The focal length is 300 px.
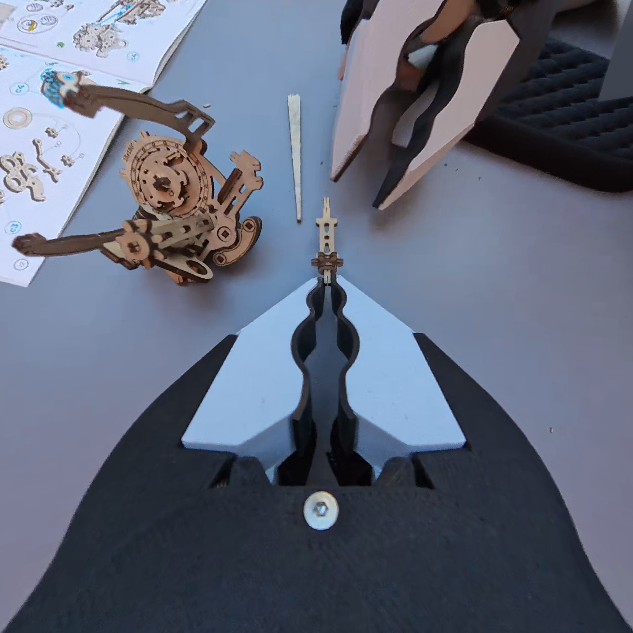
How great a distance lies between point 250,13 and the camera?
232 millimetres

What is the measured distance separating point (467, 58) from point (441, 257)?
9.9 centimetres

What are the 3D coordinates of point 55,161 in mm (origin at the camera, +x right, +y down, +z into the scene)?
(-151, -91, 176)

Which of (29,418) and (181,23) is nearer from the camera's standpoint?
(29,418)

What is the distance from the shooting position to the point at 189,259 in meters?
0.140

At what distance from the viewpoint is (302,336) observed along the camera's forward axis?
0.100 m

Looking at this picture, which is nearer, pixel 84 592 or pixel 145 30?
pixel 84 592

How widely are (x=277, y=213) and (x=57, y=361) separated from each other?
136 millimetres

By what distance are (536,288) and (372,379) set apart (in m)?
0.163

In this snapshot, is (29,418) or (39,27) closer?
(29,418)

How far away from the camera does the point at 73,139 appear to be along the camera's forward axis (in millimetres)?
179

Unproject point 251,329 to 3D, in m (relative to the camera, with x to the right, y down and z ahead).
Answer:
(-0.021, 0.004, 0.100)

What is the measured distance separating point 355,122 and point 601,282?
0.618 feet

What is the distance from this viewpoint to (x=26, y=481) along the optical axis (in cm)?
13.4

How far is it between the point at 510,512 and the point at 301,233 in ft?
0.521

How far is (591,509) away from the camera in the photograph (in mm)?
145

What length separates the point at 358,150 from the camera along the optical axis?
140 millimetres

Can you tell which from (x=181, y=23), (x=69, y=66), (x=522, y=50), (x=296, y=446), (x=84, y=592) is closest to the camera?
(x=84, y=592)

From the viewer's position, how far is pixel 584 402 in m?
0.160

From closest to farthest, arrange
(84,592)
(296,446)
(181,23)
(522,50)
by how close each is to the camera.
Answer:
(84,592) < (296,446) < (522,50) < (181,23)

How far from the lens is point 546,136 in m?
0.192

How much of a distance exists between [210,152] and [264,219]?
61 millimetres

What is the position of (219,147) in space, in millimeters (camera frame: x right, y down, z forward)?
(-63, -111, 192)
